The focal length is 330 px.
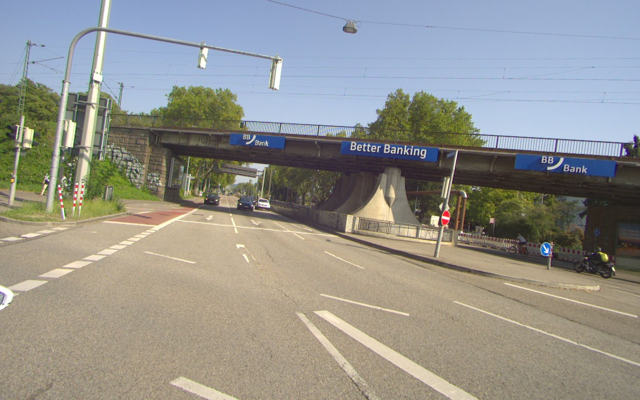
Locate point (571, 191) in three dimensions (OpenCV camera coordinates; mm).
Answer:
(20336, -1331, 26784)

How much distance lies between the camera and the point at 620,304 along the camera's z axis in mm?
9057

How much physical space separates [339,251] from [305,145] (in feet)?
49.8

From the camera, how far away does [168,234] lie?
11038 mm

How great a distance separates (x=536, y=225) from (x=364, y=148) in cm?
2209

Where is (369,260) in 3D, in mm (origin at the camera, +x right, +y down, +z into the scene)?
(1659, 1700, 11372)

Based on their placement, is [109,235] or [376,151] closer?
[109,235]

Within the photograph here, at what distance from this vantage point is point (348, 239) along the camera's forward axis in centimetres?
1841

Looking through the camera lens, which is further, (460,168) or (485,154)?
(460,168)

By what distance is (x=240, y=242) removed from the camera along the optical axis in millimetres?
11460

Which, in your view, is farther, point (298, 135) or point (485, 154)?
point (298, 135)

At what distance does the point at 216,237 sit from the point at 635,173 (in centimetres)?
2366

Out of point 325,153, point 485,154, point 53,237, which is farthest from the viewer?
point 325,153

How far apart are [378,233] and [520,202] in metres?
26.8

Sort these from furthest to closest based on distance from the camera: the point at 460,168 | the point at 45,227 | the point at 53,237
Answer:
the point at 460,168 > the point at 45,227 > the point at 53,237

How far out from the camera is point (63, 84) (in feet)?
35.2

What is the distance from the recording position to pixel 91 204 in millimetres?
13456

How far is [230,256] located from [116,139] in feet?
96.5

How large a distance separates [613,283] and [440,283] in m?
12.9

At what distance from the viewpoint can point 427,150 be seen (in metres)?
21.9

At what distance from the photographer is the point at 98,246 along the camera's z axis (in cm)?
751

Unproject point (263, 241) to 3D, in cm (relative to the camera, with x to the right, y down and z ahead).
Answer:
(-223, 119, 1270)

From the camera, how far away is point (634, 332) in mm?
6140
